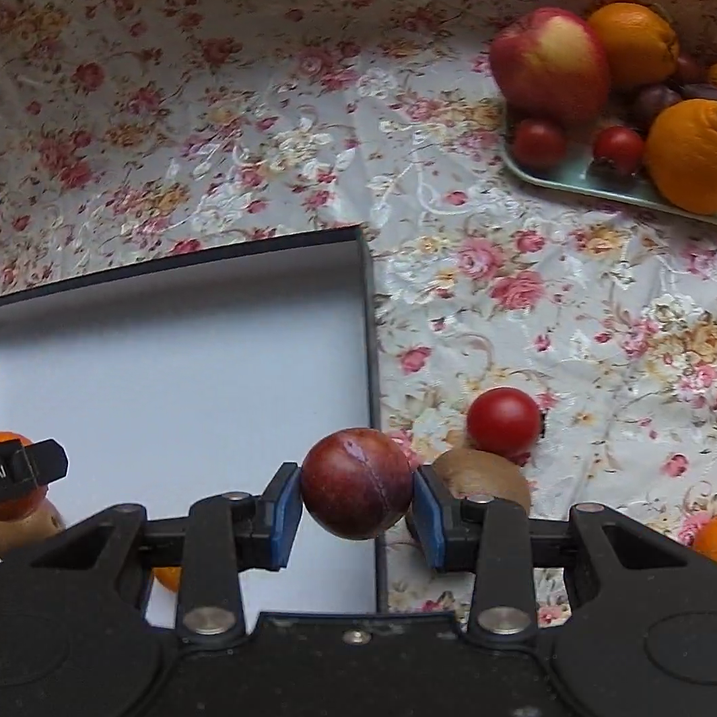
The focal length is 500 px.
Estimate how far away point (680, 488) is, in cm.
21.4
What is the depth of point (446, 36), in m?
0.33
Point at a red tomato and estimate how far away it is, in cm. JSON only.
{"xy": [505, 421], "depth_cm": 22.0}
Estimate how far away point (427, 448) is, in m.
0.25
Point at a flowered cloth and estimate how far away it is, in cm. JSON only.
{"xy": [52, 95], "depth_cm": 31.4}
